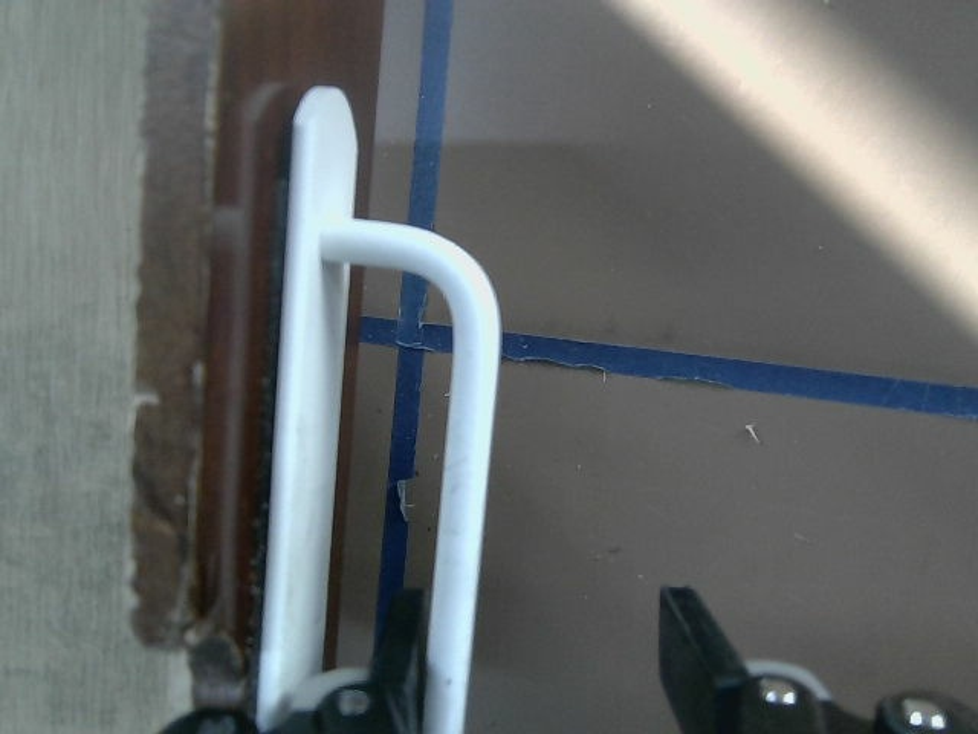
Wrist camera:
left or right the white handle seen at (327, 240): left
